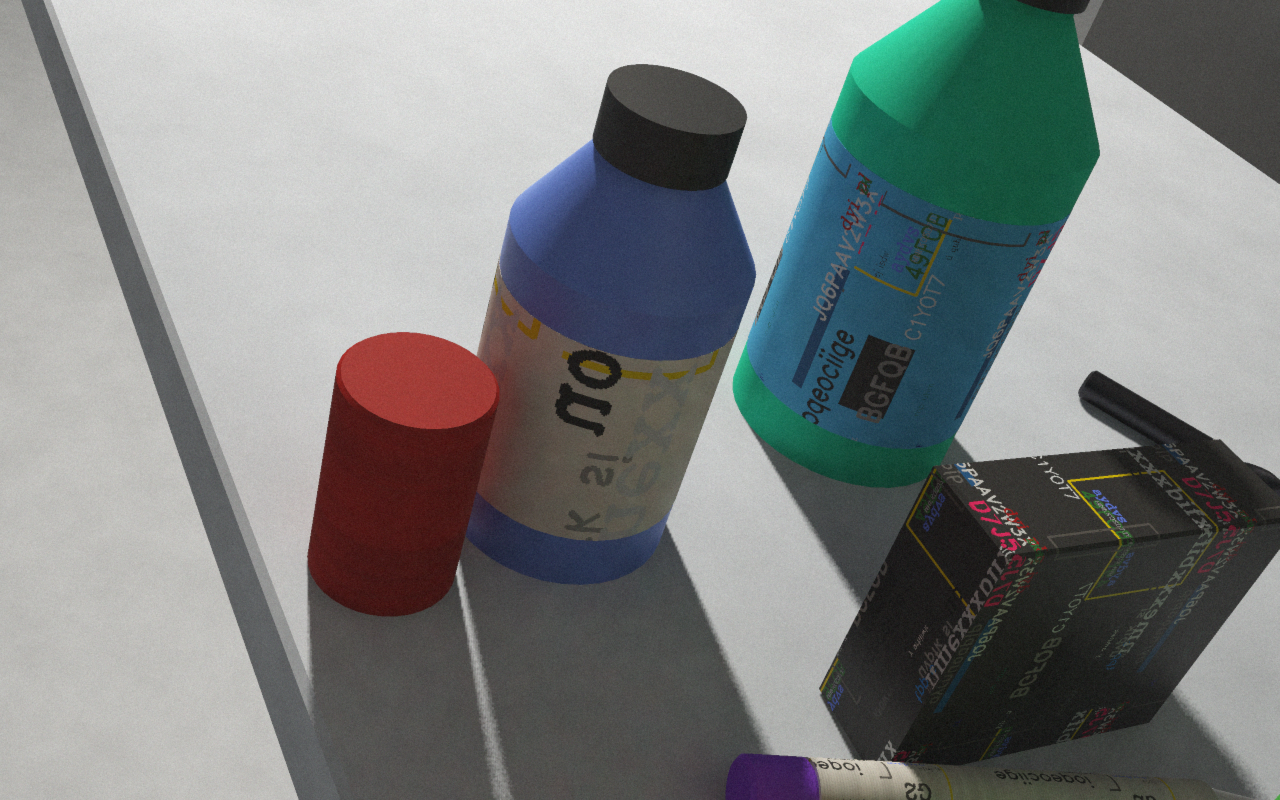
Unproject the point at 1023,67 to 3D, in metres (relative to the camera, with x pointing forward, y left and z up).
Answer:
(0.321, -0.092, 0.080)

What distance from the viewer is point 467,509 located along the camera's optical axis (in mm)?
292

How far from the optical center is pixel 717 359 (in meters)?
0.29

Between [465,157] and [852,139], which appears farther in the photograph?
[465,157]

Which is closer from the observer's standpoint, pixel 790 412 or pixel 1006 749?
pixel 1006 749

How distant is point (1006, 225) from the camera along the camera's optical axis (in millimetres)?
333

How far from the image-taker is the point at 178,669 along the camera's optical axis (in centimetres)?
130.3

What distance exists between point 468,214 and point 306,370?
0.11 metres

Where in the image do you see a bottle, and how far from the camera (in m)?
(612, 330), 0.277 m

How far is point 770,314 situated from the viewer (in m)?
0.38

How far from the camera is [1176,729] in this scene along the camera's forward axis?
1.105ft

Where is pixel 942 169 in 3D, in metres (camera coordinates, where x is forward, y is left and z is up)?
(0.325, -0.073, 0.056)

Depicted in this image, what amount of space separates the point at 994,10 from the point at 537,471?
0.512 ft

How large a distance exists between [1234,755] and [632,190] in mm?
209

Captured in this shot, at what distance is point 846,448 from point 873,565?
0.04m

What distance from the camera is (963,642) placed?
0.27m

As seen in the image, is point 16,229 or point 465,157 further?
point 16,229

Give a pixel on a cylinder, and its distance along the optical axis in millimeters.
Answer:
(399, 471), 272 millimeters

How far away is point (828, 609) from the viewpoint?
0.34 metres
